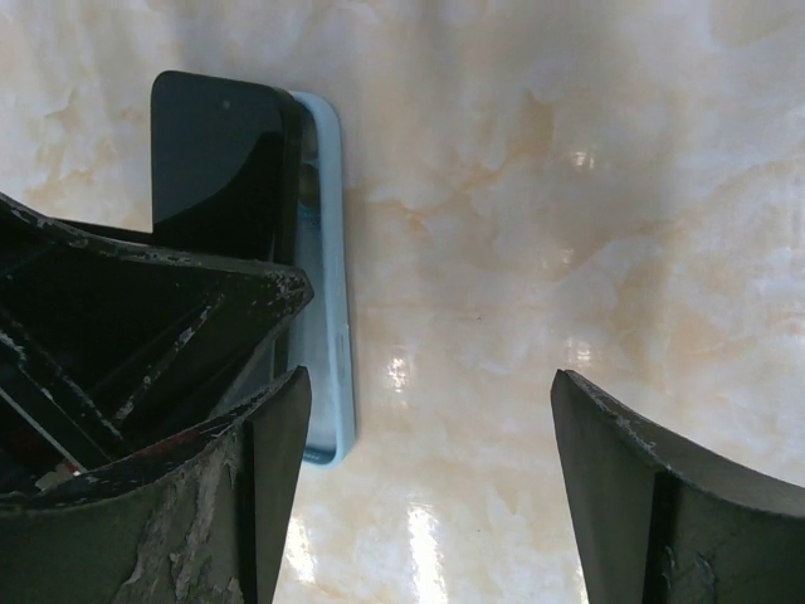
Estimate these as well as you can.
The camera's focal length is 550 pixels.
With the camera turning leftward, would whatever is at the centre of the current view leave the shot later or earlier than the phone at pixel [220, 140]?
Earlier.
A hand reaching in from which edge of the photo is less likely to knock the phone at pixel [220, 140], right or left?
Right.
